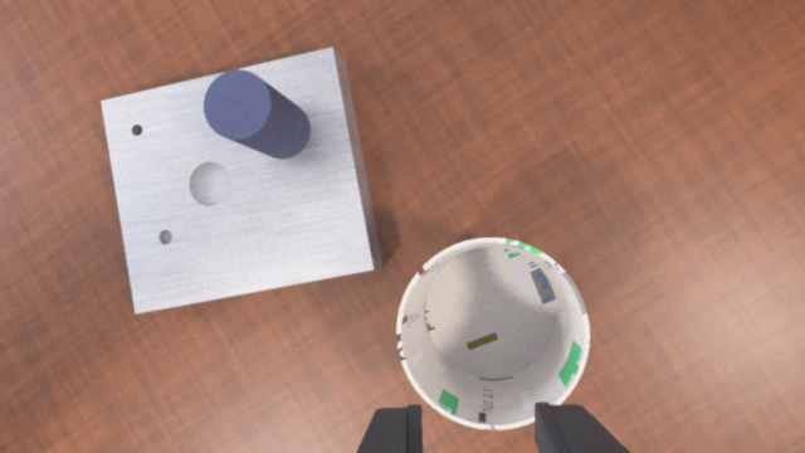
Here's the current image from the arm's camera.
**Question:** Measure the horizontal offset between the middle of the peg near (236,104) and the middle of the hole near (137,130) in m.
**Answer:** 0.083 m.

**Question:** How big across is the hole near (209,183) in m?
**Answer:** 0.024 m.

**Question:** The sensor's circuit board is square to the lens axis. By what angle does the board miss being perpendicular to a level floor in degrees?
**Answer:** 82°.

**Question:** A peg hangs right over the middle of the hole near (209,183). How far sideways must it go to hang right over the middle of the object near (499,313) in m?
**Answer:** 0.165 m.

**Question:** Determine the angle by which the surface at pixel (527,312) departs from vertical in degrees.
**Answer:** 90°.

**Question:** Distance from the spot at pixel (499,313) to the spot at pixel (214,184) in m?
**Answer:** 0.170 m.

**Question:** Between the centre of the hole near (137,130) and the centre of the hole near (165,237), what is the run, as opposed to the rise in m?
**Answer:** 0.061 m.

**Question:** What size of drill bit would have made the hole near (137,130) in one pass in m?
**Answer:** 0.007 m.

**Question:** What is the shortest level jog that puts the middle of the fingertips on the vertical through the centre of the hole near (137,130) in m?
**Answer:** 0.211 m.

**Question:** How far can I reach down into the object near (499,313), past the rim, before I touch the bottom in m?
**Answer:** 0.086 m.

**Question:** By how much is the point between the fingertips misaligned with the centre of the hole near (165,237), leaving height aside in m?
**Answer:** 0.175 m.

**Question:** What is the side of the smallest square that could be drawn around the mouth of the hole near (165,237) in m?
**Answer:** 0.008 m.

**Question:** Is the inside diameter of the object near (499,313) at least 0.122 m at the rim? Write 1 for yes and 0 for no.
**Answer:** 0

